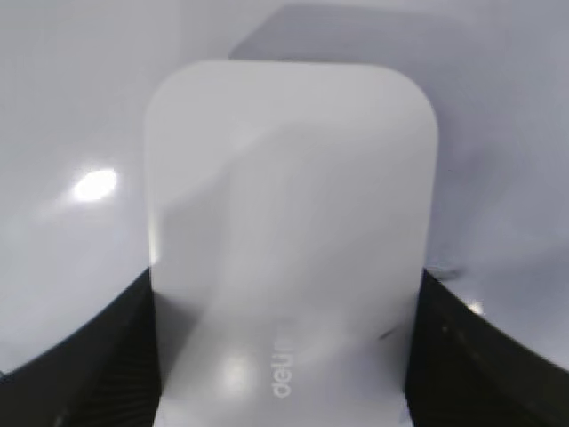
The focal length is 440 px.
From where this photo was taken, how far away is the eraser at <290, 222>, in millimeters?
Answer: 102 mm
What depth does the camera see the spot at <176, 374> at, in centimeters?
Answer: 11.0 cm
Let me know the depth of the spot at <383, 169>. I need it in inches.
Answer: 3.9 in
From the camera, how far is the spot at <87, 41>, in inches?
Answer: 4.9 in
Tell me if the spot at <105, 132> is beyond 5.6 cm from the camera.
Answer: yep
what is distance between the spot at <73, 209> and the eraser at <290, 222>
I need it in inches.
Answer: 3.3 in
